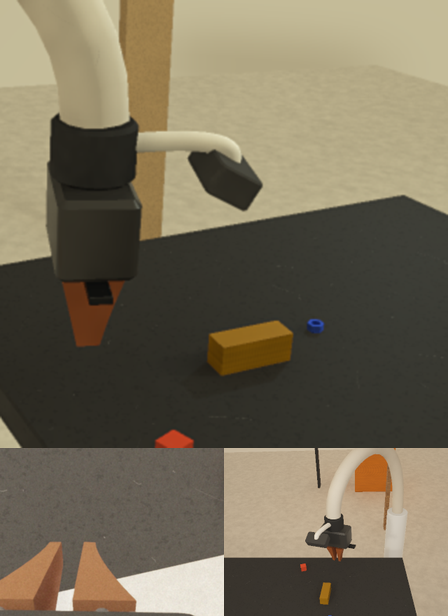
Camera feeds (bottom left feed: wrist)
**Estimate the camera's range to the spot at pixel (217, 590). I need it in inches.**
53.8 inches

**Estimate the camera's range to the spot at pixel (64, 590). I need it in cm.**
21.2 centimeters

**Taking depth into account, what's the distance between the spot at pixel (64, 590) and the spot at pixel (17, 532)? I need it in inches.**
2.6 inches

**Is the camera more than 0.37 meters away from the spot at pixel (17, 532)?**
no

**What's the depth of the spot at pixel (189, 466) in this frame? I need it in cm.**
16.1 centimeters

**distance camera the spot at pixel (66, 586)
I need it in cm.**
21.0 centimeters

